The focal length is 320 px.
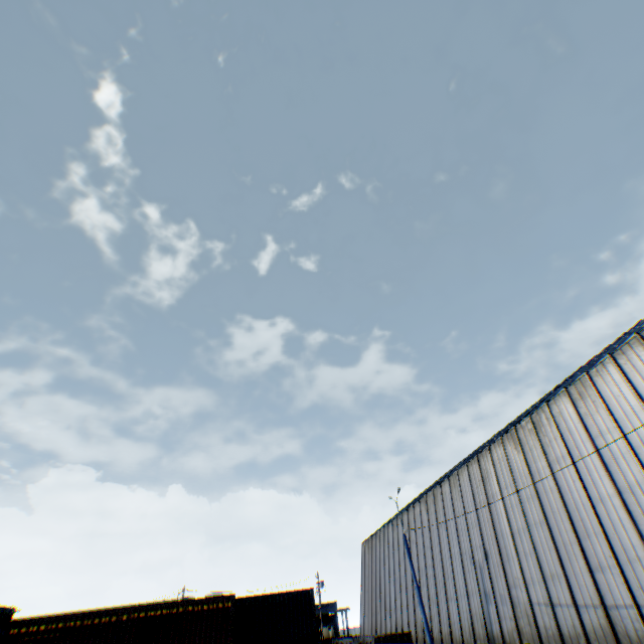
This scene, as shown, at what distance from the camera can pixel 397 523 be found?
110ft

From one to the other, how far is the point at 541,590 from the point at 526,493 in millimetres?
4220

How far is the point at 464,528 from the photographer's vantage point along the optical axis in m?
22.6

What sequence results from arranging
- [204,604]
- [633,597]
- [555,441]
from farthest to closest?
[204,604] > [555,441] > [633,597]

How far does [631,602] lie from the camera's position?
11898 millimetres

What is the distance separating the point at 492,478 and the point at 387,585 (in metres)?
20.7

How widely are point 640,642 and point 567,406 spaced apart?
29.0 feet

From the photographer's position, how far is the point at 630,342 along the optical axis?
14.1 m

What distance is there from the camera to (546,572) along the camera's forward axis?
15656 mm

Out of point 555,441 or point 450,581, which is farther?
point 450,581

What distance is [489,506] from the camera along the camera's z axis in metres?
20.6

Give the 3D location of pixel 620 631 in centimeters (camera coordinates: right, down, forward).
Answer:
(1125, 1167, 1214)

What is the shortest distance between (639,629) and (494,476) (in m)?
9.24

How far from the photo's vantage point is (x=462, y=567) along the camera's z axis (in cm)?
2175

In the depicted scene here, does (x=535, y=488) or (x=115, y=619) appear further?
(x=115, y=619)

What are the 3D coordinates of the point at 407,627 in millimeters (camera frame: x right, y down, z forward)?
(7187, 25815, 27219)

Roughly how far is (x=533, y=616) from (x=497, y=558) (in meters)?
3.21

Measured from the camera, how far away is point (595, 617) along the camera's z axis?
13.1 metres

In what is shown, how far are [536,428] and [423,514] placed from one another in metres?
15.7

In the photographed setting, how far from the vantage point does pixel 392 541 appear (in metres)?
33.5

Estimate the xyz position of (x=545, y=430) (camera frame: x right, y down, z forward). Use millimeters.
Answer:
(12222, 5905, 17578)

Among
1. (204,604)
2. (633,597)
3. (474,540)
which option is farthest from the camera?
(474,540)
